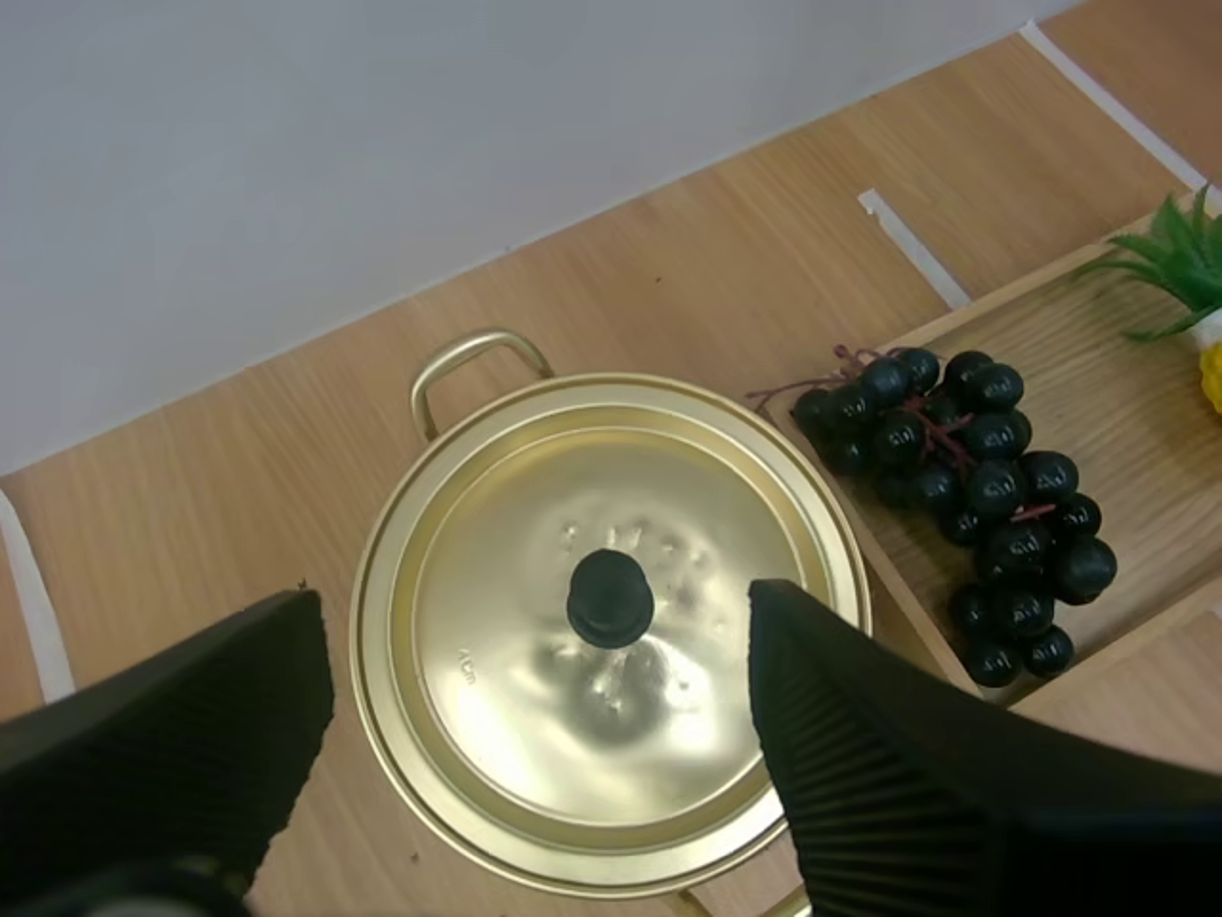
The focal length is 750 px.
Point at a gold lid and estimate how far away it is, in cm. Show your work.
Position in the image: (573, 746)
Edge pixels: (491, 869), (705, 390)
Span in pixels = √((705 - 491)² + (869 - 390)²) = 525 px
Actual span ≈ 17.1 cm
Distance from the camera = focal length × actual span / span in pixels = 750 × 17.1 / 525 = 24.4 cm
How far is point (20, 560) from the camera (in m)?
0.33
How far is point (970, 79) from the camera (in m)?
0.44
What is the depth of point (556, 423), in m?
0.28
